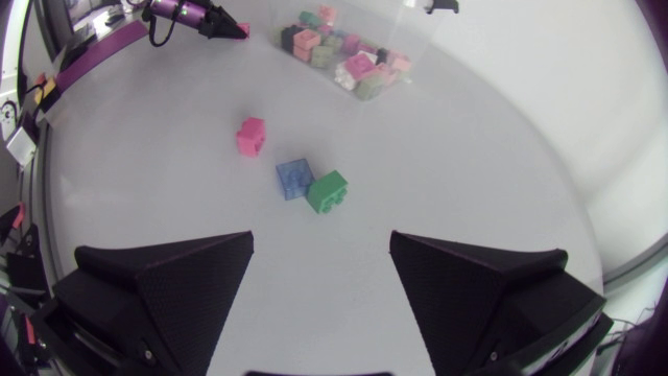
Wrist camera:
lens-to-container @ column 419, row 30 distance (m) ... 0.254
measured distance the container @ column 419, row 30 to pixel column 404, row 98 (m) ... 0.124
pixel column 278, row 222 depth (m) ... 0.224
